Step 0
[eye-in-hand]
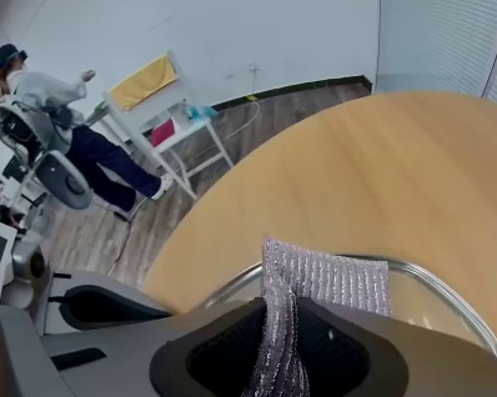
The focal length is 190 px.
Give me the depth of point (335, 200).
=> 0.180 m
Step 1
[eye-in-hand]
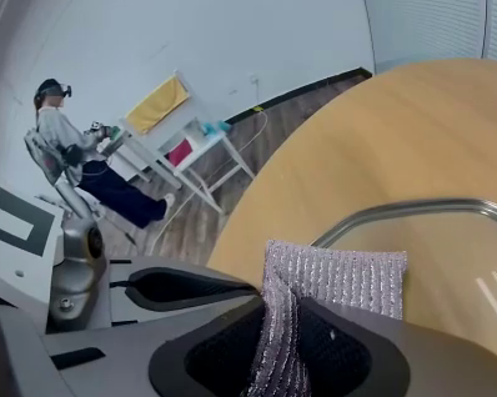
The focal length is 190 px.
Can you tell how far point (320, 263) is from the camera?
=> 0.112 m
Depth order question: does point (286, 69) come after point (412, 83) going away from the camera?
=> Yes
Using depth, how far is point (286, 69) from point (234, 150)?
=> 1.124 m
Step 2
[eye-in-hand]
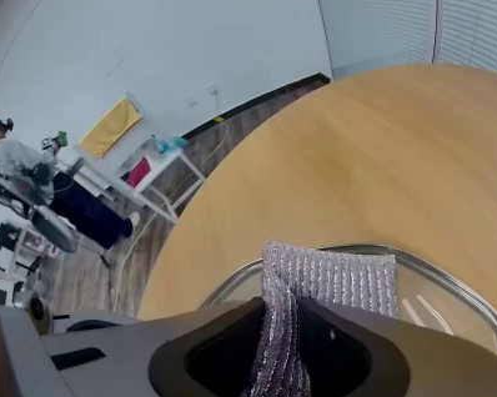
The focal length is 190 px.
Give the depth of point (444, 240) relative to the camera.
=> 0.105 m
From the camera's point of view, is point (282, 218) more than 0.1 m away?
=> Yes
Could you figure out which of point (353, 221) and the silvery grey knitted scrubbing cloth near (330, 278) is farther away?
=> Point (353, 221)
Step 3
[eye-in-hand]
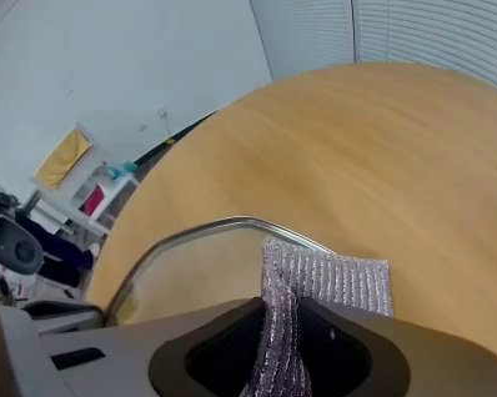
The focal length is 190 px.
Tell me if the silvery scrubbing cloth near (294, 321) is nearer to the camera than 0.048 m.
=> No
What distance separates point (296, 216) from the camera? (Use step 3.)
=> 0.180 m
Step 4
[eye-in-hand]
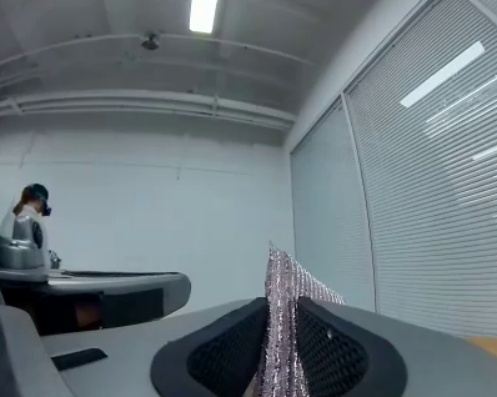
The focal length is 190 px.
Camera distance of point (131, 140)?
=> 2.221 m
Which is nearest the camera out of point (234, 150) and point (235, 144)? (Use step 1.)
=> Point (234, 150)
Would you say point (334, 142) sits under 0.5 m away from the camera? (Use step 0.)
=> Yes
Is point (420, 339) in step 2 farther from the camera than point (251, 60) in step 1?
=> No
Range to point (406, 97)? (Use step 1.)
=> 0.202 m
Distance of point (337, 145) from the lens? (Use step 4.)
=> 1.341 m
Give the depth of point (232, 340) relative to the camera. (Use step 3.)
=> 0.073 m
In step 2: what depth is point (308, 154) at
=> 0.224 m
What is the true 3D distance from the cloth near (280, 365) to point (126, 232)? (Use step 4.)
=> 2.275 m
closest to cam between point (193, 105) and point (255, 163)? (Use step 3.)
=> Point (255, 163)
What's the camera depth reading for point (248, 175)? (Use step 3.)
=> 0.240 m
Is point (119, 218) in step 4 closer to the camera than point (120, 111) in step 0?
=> No
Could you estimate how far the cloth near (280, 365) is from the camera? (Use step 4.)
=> 0.088 m
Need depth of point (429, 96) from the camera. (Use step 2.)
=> 0.194 m
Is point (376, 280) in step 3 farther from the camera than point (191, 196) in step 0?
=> No
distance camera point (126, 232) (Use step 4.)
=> 1.906 m
